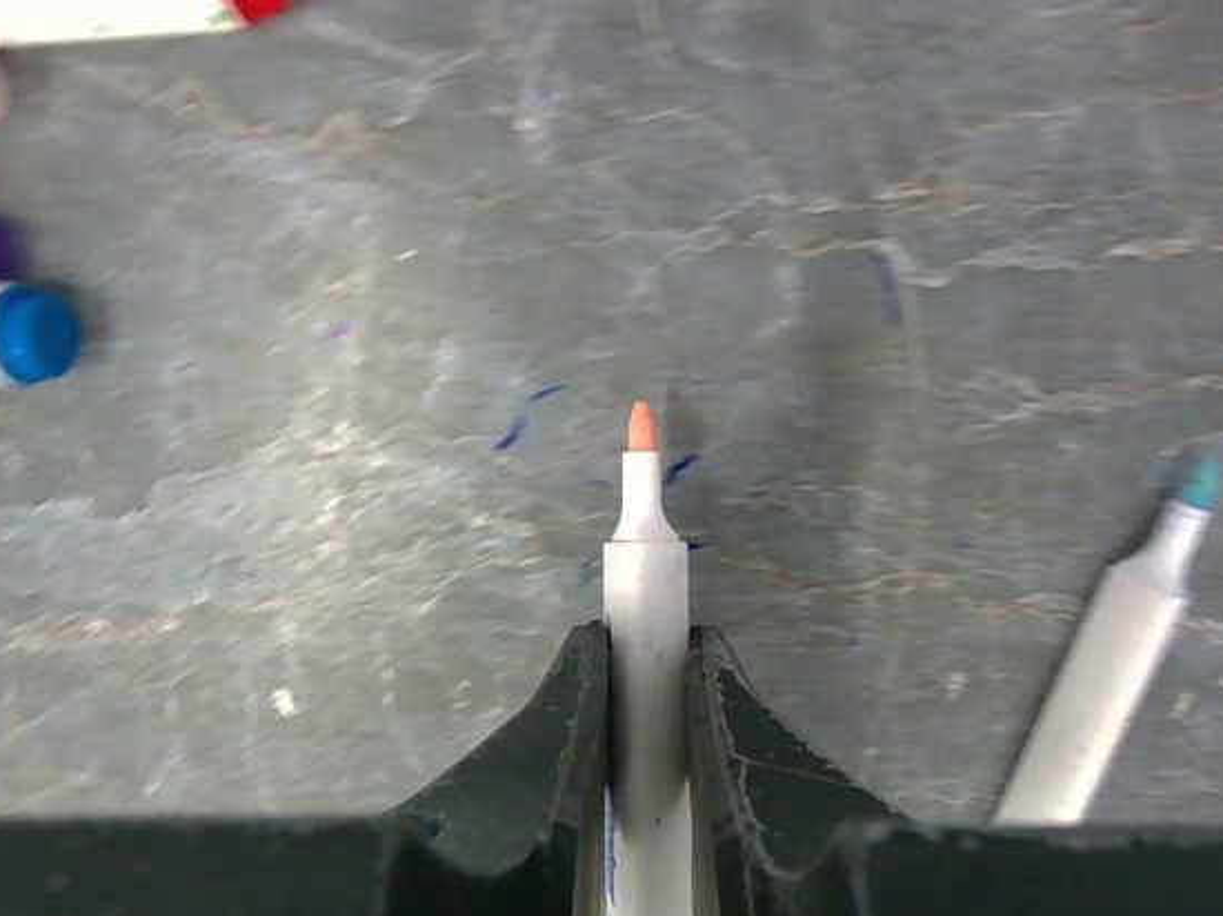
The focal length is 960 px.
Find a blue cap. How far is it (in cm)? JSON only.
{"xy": [34, 334], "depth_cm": 14.5}
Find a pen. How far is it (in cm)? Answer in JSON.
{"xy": [1135, 605], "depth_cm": 15.2}
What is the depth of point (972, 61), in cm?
13.7
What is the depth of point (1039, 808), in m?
0.162
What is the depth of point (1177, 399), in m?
0.150
